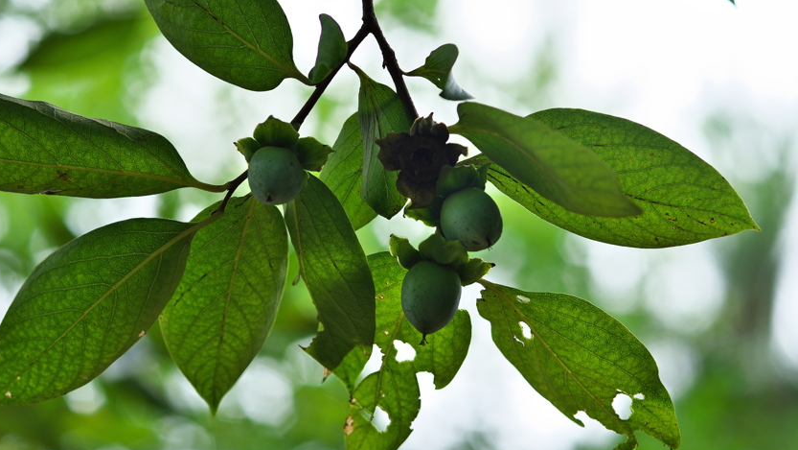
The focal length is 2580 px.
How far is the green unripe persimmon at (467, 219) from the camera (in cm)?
83.2
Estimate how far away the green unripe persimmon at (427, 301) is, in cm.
84.6
